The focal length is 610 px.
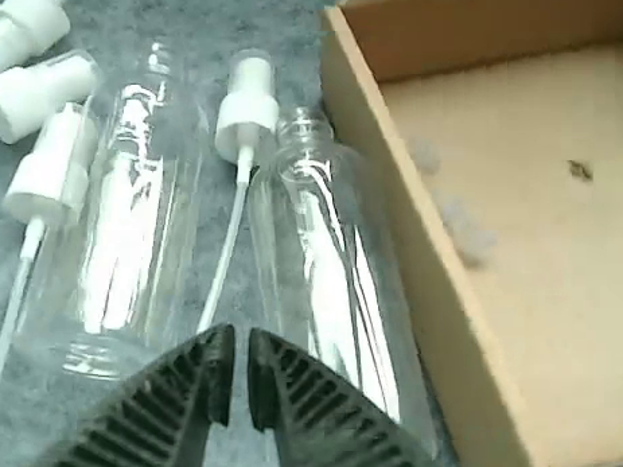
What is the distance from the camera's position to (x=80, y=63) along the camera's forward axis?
0.227m

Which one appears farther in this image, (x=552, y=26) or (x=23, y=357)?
(x=552, y=26)

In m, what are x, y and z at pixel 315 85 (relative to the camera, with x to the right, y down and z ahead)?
(0.002, -0.058, 0.238)

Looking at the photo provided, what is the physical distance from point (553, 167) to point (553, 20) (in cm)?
6.1

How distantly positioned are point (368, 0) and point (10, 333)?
157mm

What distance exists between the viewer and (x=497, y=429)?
145 mm

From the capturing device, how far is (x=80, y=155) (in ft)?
0.657

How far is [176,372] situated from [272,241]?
91mm

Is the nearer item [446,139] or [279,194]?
[279,194]

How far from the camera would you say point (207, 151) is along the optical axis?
0.711ft

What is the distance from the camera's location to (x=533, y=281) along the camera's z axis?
0.668 ft

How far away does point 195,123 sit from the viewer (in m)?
0.222

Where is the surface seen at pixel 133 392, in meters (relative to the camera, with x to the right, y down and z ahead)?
(-0.030, 0.027, 0.101)

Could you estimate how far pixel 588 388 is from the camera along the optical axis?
0.188 metres

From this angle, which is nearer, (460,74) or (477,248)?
(477,248)

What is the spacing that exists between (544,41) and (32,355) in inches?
8.73

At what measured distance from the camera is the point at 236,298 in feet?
0.624
